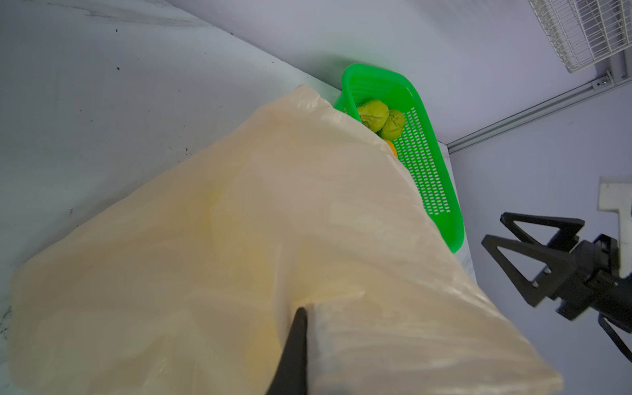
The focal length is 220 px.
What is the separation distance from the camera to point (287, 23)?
392 mm

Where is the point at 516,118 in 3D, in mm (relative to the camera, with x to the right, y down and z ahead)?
(632, -217, 678)

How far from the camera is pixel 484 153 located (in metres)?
0.75

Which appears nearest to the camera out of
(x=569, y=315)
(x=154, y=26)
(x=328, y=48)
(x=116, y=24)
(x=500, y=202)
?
(x=569, y=315)

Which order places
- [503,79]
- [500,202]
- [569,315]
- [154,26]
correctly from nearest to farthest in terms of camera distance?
[569,315], [154,26], [503,79], [500,202]

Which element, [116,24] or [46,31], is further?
[116,24]

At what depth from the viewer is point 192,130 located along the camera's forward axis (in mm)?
309

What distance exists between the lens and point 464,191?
787mm

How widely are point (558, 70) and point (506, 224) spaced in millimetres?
472

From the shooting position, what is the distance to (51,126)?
0.23 m

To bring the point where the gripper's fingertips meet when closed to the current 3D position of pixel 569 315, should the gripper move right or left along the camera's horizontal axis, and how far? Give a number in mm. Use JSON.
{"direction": "right", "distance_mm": 276}

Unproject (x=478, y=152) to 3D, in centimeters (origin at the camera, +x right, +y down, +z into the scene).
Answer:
(58.0, -13.5, 76.6)

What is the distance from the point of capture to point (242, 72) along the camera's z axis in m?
0.38

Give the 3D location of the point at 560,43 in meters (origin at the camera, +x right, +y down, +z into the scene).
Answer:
(0.338, -0.191, 0.300)

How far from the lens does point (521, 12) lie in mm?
398

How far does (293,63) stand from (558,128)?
0.75 metres

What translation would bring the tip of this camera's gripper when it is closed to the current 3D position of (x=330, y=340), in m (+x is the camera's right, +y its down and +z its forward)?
(0.008, -0.002, -0.014)

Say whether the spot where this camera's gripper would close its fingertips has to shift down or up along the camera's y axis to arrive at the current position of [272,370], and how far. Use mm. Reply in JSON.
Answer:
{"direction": "down", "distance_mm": 126}

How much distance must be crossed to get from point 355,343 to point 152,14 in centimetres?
44.6

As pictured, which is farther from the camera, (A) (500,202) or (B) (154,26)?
(A) (500,202)

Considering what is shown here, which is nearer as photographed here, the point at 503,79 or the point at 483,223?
the point at 503,79

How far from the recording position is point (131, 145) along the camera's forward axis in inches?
10.44

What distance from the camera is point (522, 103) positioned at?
636 mm

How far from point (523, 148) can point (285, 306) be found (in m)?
0.88

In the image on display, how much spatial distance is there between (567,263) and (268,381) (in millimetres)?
326

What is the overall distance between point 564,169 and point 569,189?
5.3 centimetres

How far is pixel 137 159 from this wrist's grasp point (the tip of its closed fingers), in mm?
282
